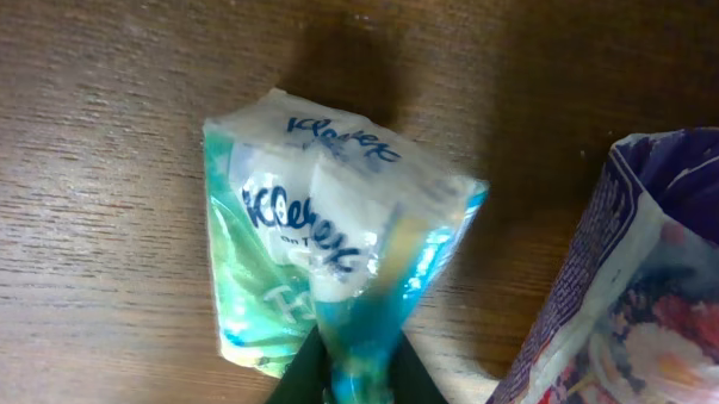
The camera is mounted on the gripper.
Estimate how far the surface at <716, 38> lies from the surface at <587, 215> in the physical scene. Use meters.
0.047 m
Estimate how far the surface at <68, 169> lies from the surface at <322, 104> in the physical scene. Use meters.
0.071 m
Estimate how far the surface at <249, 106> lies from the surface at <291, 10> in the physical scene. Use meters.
0.023 m
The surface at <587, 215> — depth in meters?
0.105 m
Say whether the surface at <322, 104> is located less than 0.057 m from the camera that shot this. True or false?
False
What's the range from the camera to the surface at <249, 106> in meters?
0.088 m
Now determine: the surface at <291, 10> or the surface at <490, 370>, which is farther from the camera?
The surface at <490, 370>
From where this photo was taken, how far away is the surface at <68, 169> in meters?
0.102 m
